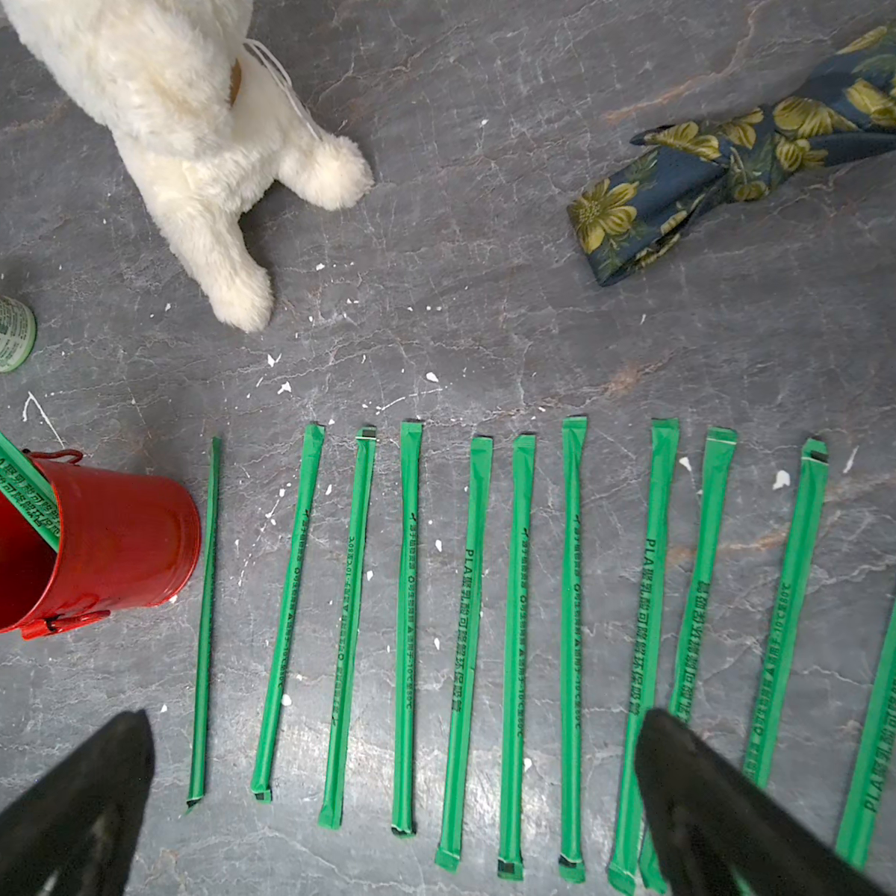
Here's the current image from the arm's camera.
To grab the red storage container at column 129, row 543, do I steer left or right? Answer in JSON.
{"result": "left"}
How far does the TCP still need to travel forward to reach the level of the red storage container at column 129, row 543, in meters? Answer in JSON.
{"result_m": 0.190}
